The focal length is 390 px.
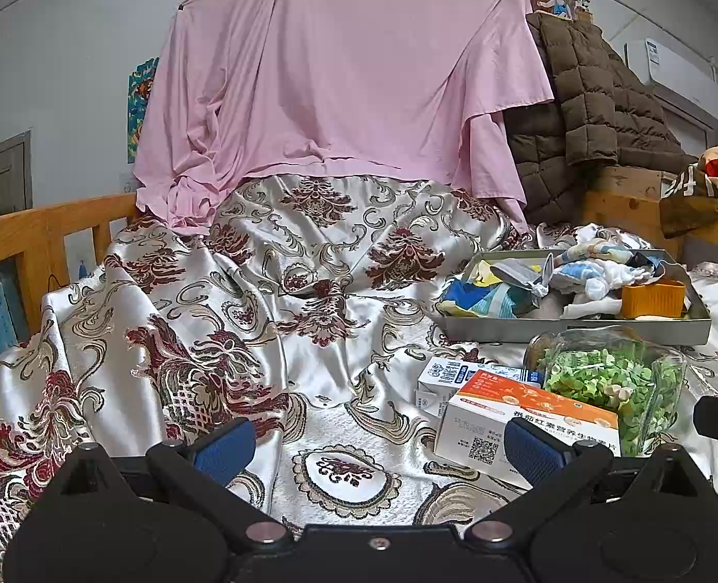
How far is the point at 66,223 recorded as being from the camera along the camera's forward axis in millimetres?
497

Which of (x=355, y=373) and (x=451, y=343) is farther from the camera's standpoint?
(x=451, y=343)

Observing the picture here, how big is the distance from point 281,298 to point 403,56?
95.1 cm

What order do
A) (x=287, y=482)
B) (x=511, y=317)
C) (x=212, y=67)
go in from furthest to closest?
(x=212, y=67) → (x=511, y=317) → (x=287, y=482)

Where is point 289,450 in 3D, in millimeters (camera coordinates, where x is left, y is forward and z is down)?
(47, 235, 103)

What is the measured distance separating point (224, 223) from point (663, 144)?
111.8cm

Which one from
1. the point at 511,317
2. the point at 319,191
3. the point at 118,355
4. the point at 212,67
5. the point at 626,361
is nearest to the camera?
the point at 118,355

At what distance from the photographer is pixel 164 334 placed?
0.273 m

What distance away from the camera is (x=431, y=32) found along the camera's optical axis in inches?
41.88

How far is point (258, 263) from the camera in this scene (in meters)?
0.627

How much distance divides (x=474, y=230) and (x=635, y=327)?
462 millimetres

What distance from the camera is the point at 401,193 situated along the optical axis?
0.861 meters

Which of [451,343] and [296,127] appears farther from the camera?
[296,127]

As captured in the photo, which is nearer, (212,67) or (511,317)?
(511,317)

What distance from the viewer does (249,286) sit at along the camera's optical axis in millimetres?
459

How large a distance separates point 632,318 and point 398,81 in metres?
1.018

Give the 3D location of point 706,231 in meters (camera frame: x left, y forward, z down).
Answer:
(-0.617, 0.478, -0.130)

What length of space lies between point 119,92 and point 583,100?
1.398 m

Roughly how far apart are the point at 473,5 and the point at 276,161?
897mm

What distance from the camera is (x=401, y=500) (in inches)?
7.93

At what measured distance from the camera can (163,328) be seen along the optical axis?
0.276 m

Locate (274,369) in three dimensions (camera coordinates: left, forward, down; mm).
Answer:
(76, 335, 69)

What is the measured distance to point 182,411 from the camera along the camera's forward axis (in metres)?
0.240
